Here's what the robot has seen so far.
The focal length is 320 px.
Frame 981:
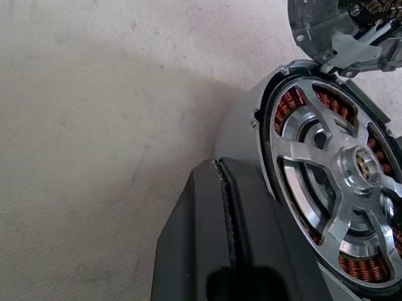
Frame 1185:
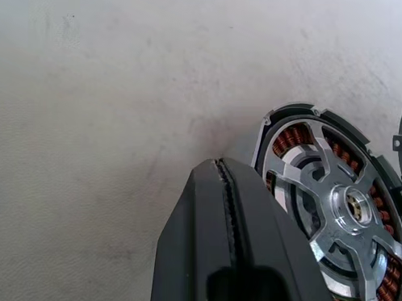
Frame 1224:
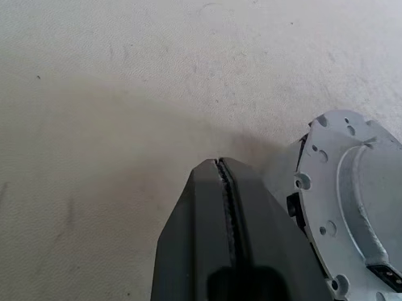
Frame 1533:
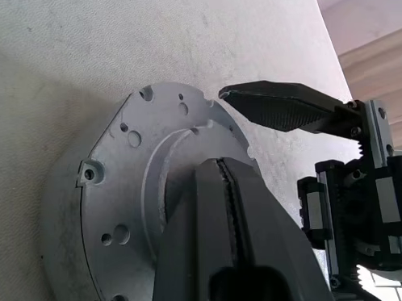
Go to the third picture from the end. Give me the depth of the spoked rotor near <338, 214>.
127 millimeters

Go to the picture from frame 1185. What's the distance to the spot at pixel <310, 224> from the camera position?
124 millimeters

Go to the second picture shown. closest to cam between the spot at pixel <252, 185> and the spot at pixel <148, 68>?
the spot at pixel <252, 185>

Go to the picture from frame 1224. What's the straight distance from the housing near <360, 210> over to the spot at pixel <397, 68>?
214 millimeters

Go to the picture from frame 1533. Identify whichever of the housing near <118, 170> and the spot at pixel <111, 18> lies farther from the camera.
the spot at pixel <111, 18>

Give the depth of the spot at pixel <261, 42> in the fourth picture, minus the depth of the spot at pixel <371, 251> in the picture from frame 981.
201 millimeters

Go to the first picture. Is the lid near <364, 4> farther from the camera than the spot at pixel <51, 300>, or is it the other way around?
the lid near <364, 4>

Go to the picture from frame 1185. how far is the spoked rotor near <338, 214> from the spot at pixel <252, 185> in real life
68 millimeters

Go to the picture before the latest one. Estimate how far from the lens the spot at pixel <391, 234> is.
107 millimeters

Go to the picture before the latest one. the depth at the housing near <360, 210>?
106 millimeters

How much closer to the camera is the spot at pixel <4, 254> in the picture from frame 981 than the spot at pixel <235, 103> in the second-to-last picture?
87 millimeters

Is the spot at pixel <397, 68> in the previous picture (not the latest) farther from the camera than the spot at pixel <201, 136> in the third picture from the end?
yep

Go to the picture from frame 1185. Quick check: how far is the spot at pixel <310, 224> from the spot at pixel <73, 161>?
92 millimeters

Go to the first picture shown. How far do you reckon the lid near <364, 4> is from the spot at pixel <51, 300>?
142 millimeters

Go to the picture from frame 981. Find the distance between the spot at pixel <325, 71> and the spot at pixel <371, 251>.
70 millimeters

